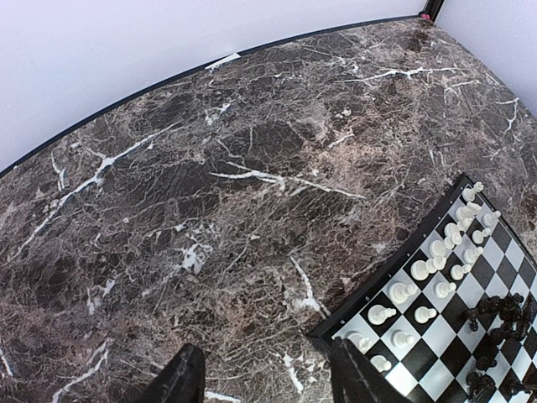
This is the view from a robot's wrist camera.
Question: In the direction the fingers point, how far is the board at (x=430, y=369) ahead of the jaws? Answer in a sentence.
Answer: Measured along the approach axis, the fingertips are short of the board at (x=430, y=369) by 6.4 cm.

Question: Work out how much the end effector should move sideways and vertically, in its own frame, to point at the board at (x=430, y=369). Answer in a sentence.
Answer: To line the gripper up with the board at (x=430, y=369) in its own frame, it should move 15.6 cm right and 14.1 cm down.

